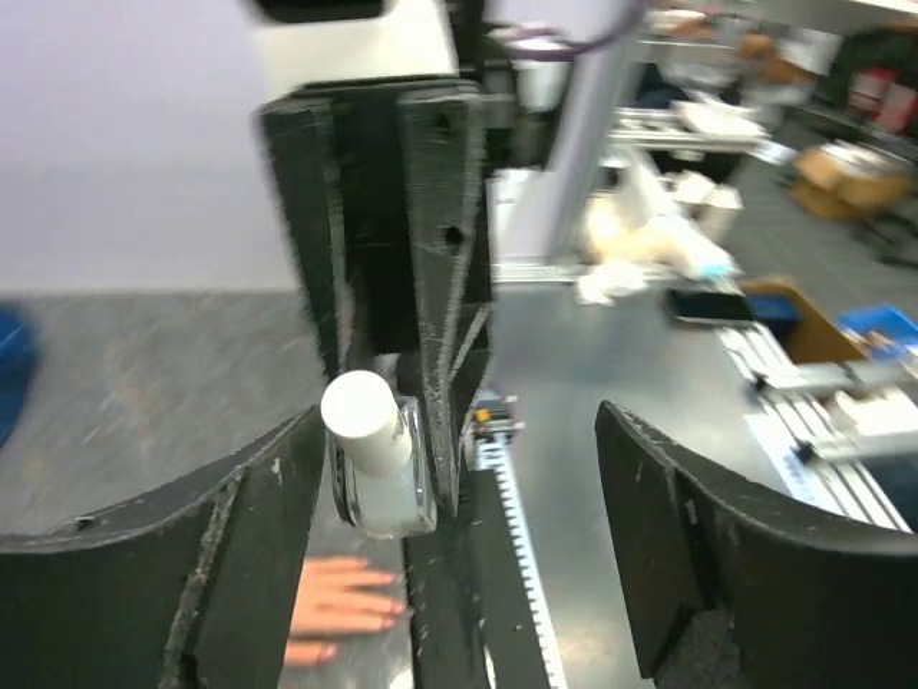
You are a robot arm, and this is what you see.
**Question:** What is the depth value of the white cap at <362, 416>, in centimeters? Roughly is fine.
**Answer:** 12 cm.

